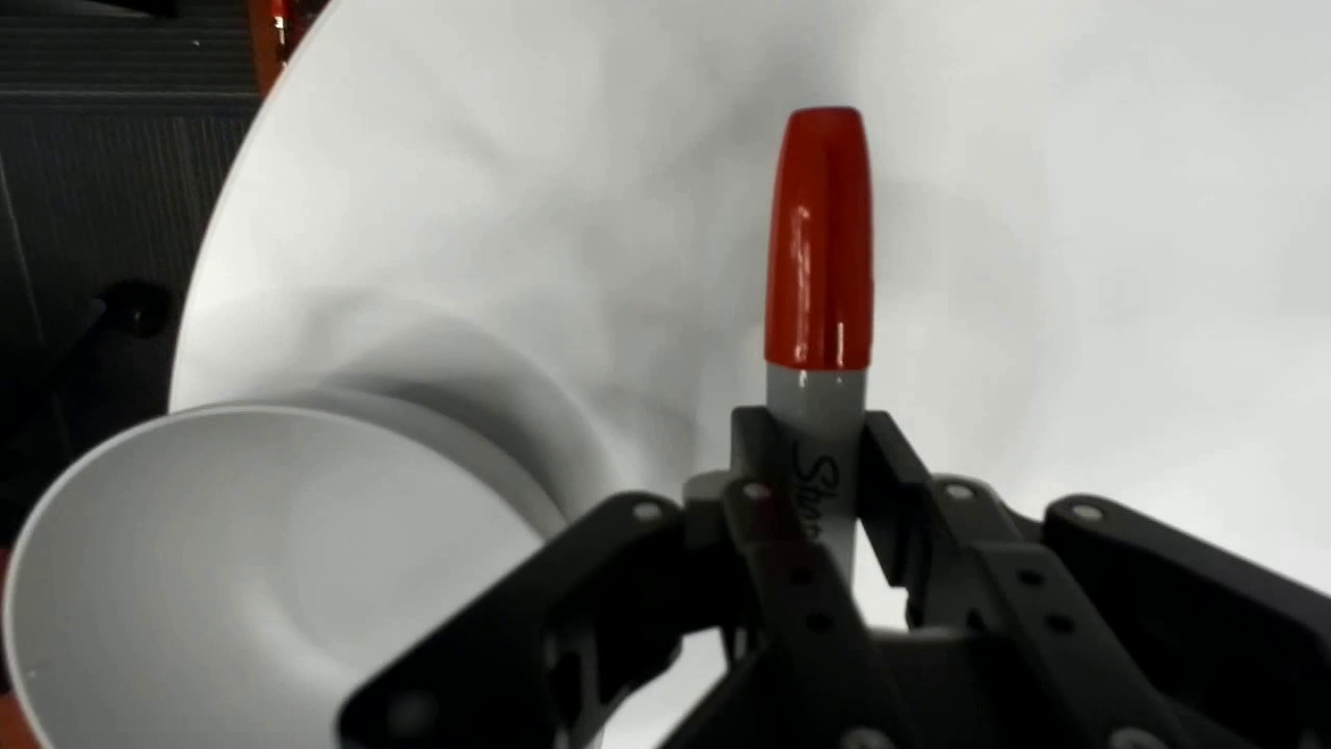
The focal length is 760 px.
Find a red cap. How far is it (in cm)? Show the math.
Pixel: (819, 251)
Opposite edges: (817, 370), (826, 108)
Apparent span = √((826 − 817)² + (370 − 108)²) = 262 px
Real span ≈ 5.2 cm
Distance from the camera = focal length × real span ÷ apparent span = 760 × 5.2 ÷ 262 = 15.1 cm
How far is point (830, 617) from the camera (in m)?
0.090
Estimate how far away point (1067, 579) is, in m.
0.097
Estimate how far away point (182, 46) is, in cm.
95.0
